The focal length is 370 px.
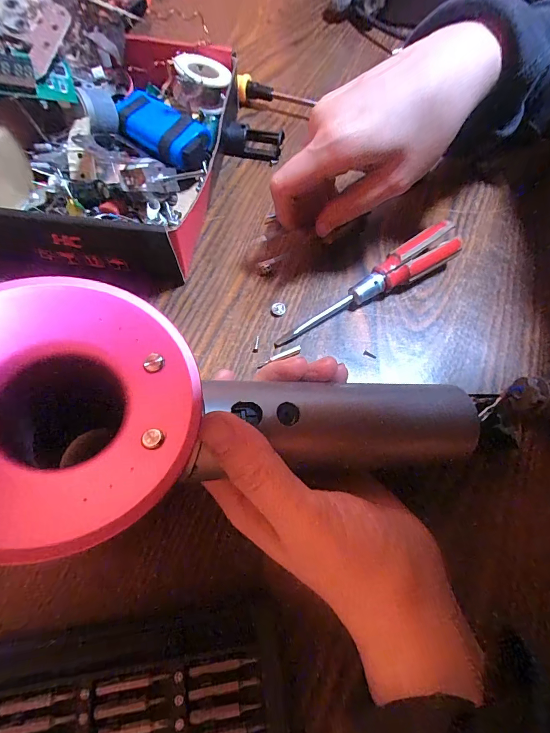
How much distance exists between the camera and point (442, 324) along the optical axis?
237mm

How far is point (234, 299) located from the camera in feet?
0.789

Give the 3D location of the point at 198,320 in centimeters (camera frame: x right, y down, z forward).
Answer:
(-4.9, -2.9, 23.2)

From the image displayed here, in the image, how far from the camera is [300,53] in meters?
0.373

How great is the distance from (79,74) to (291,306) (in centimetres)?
21.6

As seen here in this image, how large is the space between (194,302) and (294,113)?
0.715 ft

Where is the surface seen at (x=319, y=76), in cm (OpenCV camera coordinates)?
(4.4, -29.1, 36.7)

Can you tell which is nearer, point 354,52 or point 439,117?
point 439,117

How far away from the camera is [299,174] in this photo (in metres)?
0.196

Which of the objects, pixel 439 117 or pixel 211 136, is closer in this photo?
pixel 439 117

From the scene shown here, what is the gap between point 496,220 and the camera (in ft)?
0.919

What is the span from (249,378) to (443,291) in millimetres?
146

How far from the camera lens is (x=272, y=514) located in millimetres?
117

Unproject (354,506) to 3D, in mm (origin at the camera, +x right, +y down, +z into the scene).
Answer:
(28, 50, 129)

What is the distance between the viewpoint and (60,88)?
0.779ft

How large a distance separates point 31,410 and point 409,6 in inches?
19.62

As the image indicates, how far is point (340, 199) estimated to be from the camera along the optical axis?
0.217 metres

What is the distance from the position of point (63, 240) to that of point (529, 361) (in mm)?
292

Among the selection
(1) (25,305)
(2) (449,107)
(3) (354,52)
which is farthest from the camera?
(3) (354,52)

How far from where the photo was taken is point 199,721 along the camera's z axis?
0.136 meters

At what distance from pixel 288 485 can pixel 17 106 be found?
28.3 centimetres

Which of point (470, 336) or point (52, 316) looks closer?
point (52, 316)

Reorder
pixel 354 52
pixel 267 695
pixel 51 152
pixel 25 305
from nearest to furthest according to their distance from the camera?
pixel 25 305
pixel 267 695
pixel 51 152
pixel 354 52
